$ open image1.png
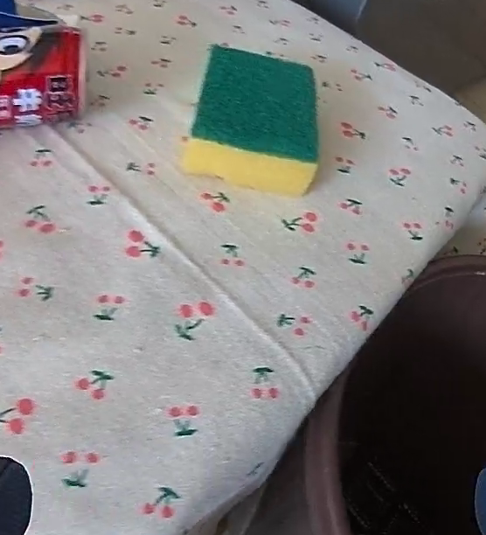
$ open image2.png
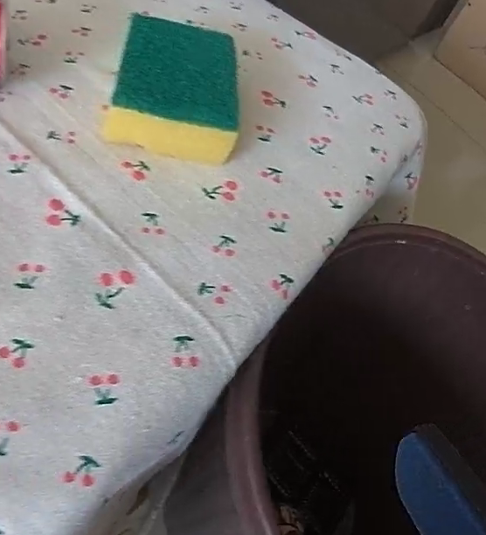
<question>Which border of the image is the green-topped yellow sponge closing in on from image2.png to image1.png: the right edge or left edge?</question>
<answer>right edge</answer>
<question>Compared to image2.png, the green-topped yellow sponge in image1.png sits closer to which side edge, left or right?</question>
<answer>right</answer>
